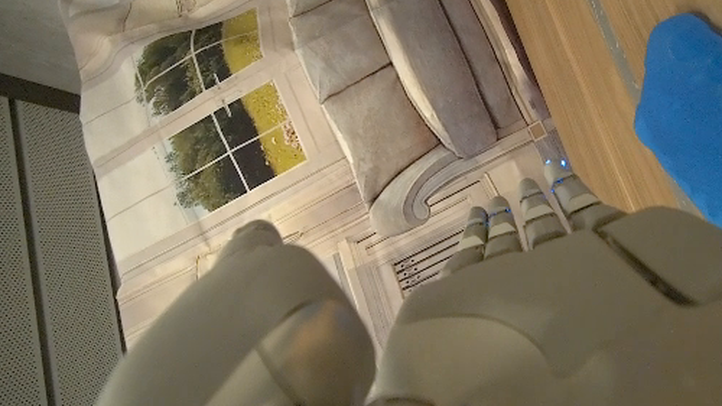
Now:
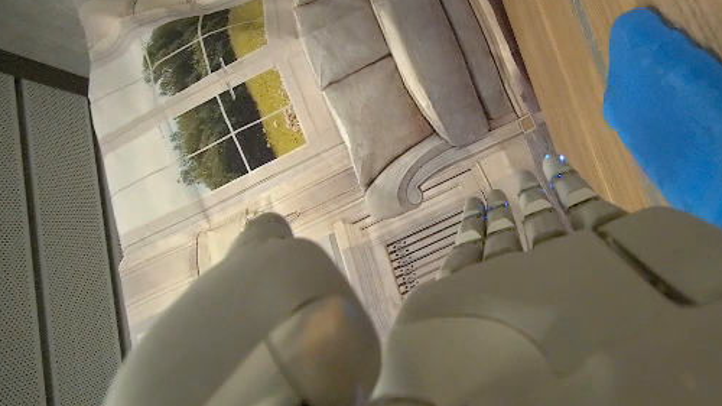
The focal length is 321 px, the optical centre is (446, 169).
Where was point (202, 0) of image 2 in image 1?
[195, 14]
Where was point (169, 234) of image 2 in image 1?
[167, 259]
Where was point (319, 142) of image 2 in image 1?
[320, 158]
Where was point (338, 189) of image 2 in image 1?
[341, 207]
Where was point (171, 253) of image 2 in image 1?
[169, 279]
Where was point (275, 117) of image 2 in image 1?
[273, 134]
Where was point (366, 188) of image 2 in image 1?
[370, 204]
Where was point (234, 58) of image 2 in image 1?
[229, 73]
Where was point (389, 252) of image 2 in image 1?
[396, 271]
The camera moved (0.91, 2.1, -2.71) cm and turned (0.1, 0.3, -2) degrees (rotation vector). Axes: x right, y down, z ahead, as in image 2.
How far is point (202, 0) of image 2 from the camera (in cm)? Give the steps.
Same point in image 1: (195, 14)
Lens distortion: small, but non-square pixels can throw off triangulation
Estimated depth: about 71.2 cm
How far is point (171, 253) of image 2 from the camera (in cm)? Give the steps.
Same point in image 1: (169, 279)
Lens distortion: small, but non-square pixels can throw off triangulation
Estimated depth: about 62.2 cm
